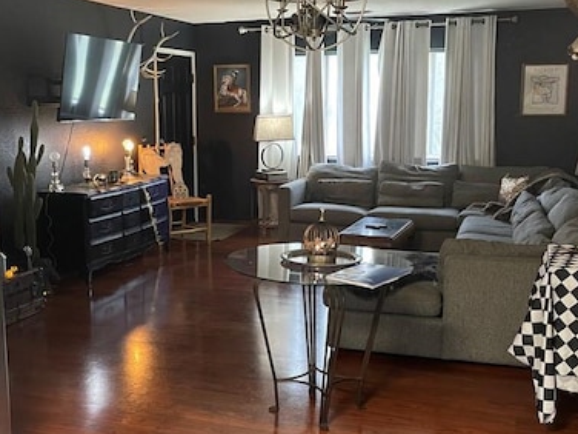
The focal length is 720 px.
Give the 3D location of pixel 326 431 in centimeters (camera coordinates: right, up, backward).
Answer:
(17, -98, -331)

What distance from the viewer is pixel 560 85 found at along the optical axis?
24.3ft

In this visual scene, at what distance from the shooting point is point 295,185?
736cm

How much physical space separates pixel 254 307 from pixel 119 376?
146cm

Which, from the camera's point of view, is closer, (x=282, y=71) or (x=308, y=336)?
(x=308, y=336)

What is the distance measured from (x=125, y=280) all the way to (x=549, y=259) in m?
3.61

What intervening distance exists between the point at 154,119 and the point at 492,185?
3572 millimetres

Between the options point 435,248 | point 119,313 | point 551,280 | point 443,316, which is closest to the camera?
point 551,280

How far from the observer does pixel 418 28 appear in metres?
7.63

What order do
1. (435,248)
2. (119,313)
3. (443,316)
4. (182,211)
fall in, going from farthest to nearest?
(182,211), (435,248), (119,313), (443,316)

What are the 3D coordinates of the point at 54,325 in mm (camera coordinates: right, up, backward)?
(-1573, -726, -4819)

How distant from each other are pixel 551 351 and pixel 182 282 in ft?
11.0

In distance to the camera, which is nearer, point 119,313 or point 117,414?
point 117,414

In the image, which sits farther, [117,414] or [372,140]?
[372,140]

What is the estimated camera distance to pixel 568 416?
3.48 m

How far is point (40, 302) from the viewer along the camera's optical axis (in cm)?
510

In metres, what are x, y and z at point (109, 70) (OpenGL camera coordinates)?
(-1.54, 1.26, -6.18)

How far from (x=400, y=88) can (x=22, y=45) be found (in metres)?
3.91

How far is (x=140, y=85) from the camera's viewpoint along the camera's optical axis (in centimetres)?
744

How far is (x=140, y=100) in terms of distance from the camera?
7.45m

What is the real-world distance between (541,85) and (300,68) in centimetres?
260

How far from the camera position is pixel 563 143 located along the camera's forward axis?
7470 millimetres

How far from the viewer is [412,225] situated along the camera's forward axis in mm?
6463
